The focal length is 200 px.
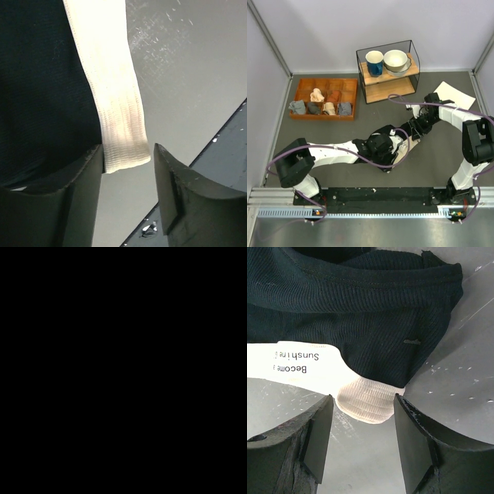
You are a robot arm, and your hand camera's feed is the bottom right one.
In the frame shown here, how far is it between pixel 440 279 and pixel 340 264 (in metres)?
0.064

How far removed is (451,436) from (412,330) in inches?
2.97

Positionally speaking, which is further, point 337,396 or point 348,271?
point 337,396

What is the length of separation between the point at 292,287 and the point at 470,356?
0.128 m

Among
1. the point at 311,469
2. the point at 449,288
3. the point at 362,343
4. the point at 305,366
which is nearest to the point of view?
the point at 311,469

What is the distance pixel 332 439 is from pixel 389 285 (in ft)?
0.551

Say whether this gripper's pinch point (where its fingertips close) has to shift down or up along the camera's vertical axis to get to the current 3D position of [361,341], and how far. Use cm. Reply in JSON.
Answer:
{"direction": "up", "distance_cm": 4.2}

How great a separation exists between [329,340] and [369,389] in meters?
0.050

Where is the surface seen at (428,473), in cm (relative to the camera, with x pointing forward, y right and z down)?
(6.9, 2.0, 3.6)

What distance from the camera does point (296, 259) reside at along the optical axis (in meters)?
0.130

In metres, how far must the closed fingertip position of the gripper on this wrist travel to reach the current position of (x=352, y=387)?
0.013

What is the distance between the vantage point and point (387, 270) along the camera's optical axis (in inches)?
4.62

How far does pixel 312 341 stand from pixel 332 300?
0.048 m

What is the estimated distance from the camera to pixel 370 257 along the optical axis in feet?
0.403

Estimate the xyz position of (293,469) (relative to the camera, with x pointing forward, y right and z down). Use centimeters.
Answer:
(6.7, -2.6, 3.4)

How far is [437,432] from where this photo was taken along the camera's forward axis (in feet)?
0.267

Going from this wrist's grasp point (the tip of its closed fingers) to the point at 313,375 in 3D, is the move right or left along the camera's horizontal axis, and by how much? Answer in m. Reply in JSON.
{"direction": "left", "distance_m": 0.043}

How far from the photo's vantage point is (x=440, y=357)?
142 millimetres

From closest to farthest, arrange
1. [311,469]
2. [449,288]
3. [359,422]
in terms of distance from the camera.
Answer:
[311,469] < [449,288] < [359,422]

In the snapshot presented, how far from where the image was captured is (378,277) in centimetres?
11.8

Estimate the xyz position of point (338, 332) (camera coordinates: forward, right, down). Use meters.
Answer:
(0.151, -0.024, -0.029)

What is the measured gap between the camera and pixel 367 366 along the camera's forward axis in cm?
14.6

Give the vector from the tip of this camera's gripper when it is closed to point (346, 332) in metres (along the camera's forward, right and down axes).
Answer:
(0.000, -0.012, -0.049)

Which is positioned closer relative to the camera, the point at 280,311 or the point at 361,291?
the point at 361,291

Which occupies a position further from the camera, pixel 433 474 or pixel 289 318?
pixel 289 318

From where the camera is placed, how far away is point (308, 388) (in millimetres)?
182

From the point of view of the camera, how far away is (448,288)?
0.118 metres
